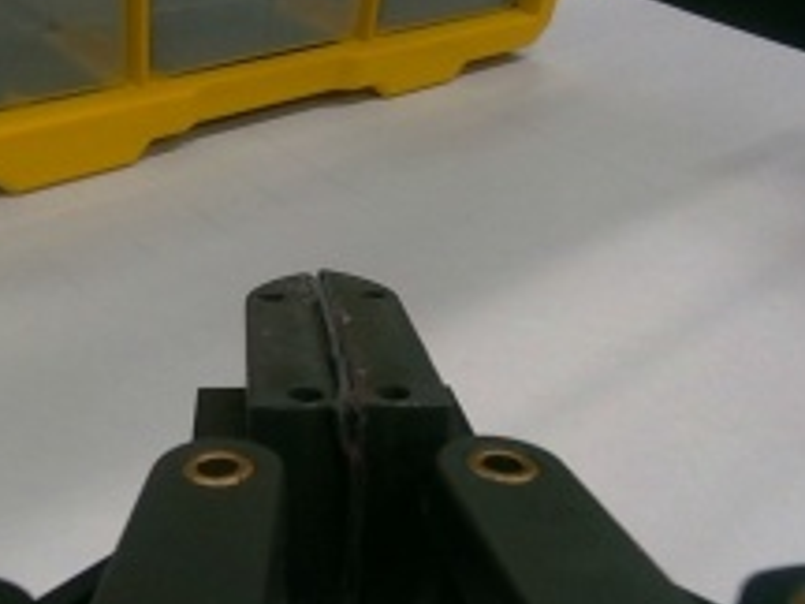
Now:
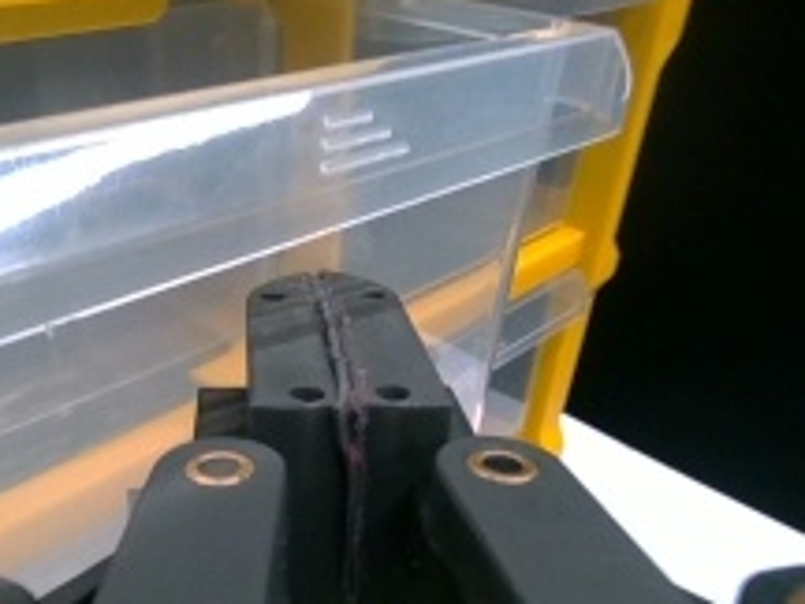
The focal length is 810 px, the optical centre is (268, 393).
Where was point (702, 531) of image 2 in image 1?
[714, 38]
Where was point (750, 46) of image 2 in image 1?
out of view
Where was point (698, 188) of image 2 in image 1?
out of view
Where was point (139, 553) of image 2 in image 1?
on the gripper
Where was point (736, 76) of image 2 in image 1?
out of view
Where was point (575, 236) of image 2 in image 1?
out of view
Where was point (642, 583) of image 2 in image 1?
on the gripper
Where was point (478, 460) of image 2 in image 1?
on the gripper
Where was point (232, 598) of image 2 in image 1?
on the gripper
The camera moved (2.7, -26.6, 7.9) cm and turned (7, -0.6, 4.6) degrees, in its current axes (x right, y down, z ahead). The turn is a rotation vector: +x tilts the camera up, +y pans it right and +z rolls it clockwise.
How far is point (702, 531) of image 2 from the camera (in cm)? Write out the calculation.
Same point in image 1: (714, 38)
Lens distortion: small
Corrected for the turn = (714, 38) rotated by (-7, 0.6, -4.6) degrees = (679, 116)
Disparity in y = 116 - 531 = -415 px
Pixels from centre = 116 - 393 = -277 px
Depth = (focal length * move down - pixels from centre * move ahead) / disparity = (810 * (-26.6) - (-277) * 7.9) / (-415) = (-21546 - (-2188.3)) / (-415) = -19357.7 / (-415) = 46.6 cm
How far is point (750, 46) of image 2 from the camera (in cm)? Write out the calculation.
Same point in image 1: out of view, so can't triangulate
Depth ≈ 54.2 cm
